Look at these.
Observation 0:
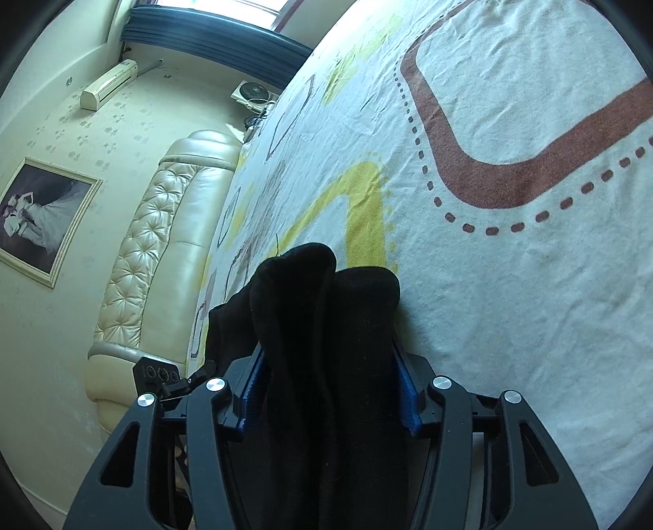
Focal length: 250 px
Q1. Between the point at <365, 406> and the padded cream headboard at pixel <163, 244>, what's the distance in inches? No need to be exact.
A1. approx. 54 inches

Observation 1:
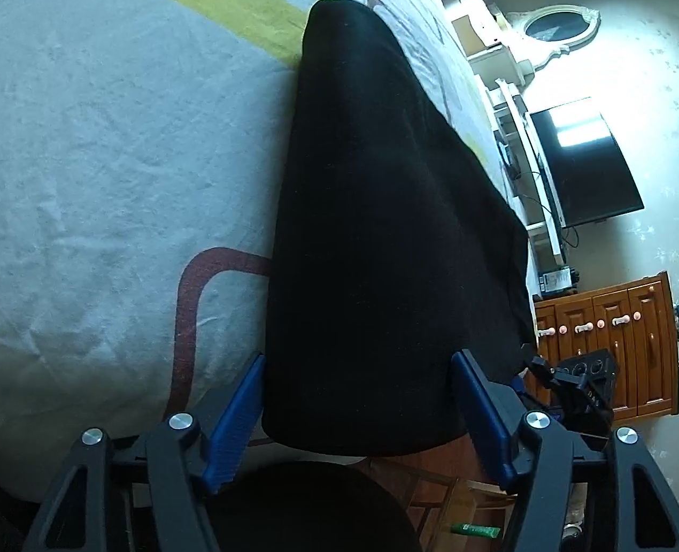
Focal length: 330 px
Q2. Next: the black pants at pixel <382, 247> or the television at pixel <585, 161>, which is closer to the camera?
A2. the black pants

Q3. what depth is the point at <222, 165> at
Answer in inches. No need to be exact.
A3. approx. 5 inches

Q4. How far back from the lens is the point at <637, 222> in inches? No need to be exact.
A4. approx. 51 inches

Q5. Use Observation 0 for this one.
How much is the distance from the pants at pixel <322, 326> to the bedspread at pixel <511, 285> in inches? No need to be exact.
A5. approx. 3 inches

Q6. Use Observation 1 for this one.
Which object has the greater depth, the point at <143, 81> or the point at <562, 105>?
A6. the point at <562, 105>

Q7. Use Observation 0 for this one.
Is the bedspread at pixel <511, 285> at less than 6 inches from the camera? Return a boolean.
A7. true

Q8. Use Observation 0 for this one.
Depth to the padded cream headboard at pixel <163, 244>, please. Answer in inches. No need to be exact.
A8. approx. 44 inches

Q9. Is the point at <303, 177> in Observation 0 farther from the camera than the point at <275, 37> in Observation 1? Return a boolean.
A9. true

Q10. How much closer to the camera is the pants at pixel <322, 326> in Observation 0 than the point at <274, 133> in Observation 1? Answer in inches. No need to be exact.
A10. 2 inches

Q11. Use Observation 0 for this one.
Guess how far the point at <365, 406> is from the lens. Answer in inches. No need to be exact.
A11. approx. 3 inches

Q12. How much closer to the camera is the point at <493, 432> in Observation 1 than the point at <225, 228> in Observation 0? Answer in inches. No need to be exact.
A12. 34 inches

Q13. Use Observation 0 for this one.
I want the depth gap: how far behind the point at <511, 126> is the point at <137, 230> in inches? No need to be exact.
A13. approx. 39 inches

